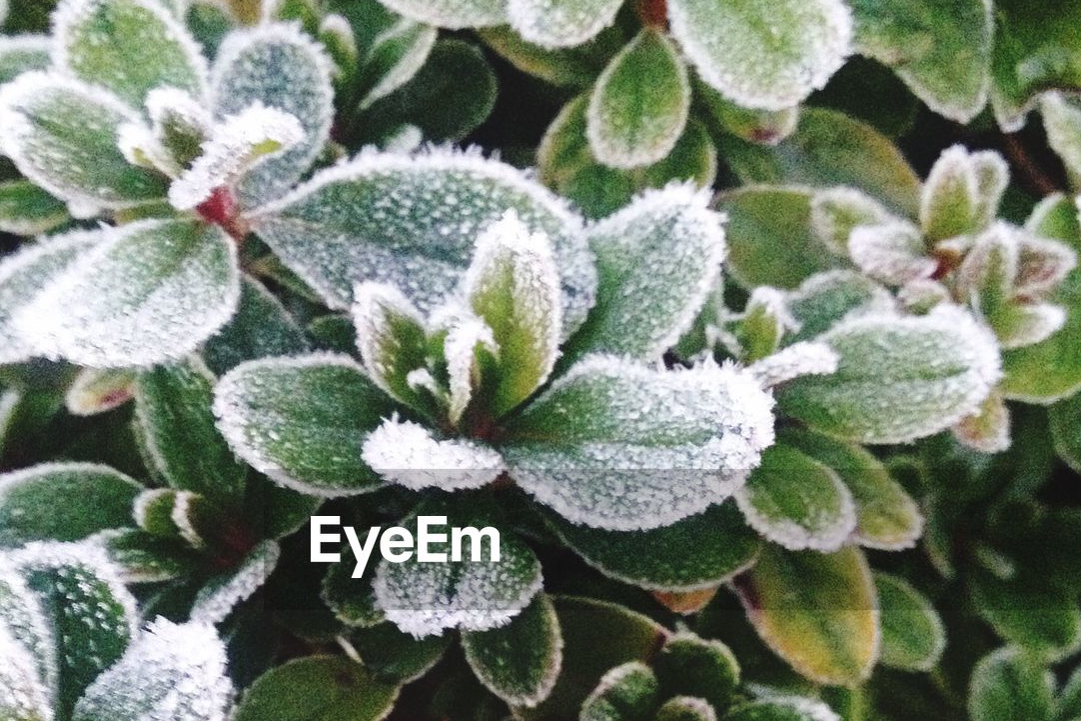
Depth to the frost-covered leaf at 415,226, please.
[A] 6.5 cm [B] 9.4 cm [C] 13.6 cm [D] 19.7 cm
C
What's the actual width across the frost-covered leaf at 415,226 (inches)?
0.4 in
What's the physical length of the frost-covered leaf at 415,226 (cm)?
2.4 cm
